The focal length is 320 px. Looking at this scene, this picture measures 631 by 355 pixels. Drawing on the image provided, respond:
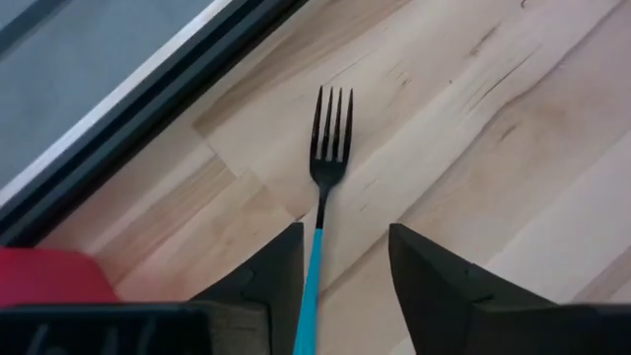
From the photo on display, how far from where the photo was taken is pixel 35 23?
45.72 inches

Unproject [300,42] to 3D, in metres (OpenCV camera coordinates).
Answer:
(-0.011, -0.083, 0.192)

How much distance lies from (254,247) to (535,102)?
18.2 cm

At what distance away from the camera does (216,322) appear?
35 mm

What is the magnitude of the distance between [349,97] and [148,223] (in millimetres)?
140

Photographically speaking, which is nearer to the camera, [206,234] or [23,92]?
[206,234]

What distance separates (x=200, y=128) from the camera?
191 mm

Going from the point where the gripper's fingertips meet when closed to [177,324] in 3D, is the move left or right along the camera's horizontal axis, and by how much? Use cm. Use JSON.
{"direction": "left", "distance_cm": 2.6}

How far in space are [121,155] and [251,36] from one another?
0.341ft

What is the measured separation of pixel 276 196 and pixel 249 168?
0.02 m

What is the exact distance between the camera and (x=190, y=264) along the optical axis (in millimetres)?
185

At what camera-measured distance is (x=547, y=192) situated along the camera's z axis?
0.18m

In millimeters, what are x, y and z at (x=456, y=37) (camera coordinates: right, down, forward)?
(82, -84, 188)

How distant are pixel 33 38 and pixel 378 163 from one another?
1.53 metres

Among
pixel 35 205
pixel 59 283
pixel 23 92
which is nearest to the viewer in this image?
pixel 59 283

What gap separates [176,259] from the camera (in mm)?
185

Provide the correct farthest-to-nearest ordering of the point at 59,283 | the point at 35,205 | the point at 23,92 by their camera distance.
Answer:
the point at 23,92, the point at 35,205, the point at 59,283

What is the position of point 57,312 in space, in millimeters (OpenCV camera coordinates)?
(-28, 14, 34)

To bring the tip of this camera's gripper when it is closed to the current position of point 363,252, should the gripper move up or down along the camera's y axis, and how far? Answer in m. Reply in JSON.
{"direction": "down", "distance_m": 0.022}

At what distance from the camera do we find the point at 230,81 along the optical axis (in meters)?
0.19

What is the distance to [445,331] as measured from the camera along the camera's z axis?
0.07 metres

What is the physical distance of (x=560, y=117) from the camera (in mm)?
180

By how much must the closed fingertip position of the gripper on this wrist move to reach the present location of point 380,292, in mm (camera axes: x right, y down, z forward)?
(24, 43, 68)

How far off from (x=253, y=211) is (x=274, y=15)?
0.381 ft

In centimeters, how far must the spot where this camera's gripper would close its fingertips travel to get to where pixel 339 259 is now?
7.5

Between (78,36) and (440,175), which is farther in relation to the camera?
(78,36)
